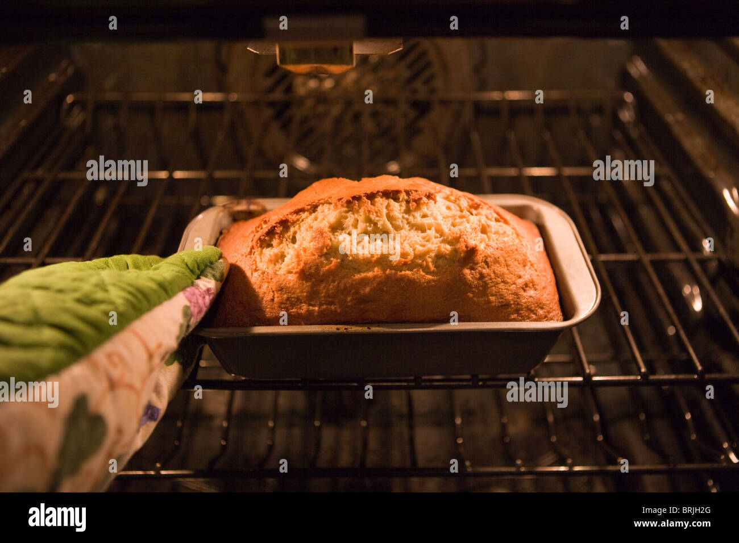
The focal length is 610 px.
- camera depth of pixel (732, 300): 441 millimetres.
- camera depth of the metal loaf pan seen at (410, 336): 350 millimetres.
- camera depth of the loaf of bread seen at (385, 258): 364 millimetres.
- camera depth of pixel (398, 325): 347 millimetres.
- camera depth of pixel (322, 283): 363 millimetres.
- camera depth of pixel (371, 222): 376 millimetres.
